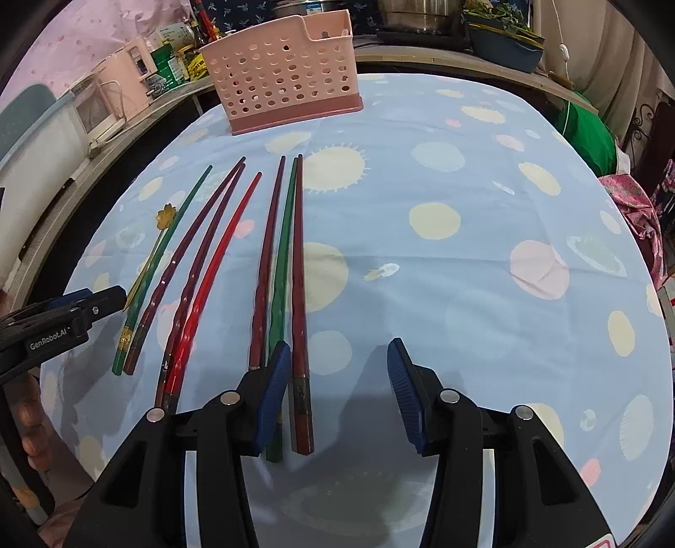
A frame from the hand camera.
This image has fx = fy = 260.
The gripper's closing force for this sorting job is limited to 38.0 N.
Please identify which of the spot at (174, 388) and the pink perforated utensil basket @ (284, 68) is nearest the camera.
The spot at (174, 388)
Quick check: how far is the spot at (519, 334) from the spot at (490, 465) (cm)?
About 7.0 cm
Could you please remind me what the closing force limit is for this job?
The closing force limit is 38.0 N.
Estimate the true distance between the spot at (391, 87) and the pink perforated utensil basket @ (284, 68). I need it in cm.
About 19.0 cm
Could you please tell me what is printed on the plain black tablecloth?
It's actually light blue, with planet-like shapes and spots.
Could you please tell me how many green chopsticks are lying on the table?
Two green chopsticks.
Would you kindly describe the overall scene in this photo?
A table with a pale blue, planet-patterned cloth holds several chopsticks, a slim gold utensil and a plastic basket. Black gripper jaws reach in from the bottom, and another gripper is visible on the left. Various household items and a curtain can be seen in the background.
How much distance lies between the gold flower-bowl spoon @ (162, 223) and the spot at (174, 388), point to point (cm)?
About 17.0 cm
